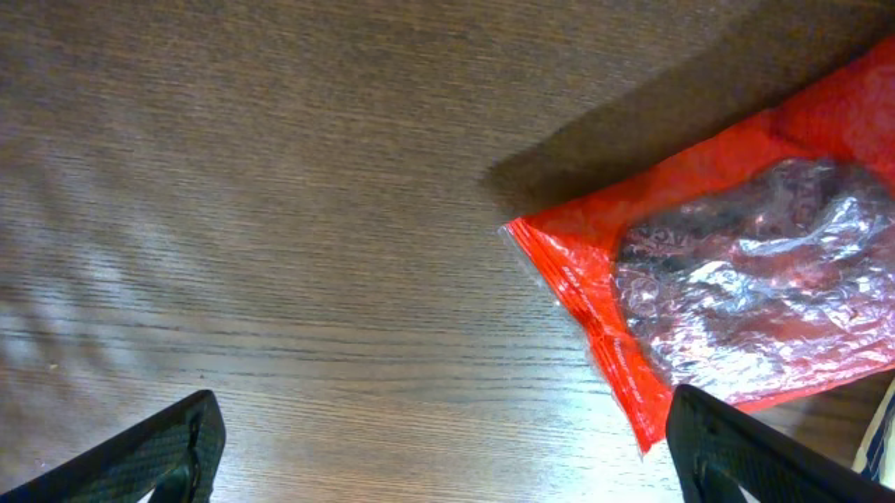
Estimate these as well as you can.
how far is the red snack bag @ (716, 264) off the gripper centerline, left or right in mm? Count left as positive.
-83
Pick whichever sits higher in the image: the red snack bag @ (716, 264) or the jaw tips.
the red snack bag @ (716, 264)
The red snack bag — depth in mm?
139
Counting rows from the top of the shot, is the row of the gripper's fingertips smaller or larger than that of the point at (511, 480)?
smaller
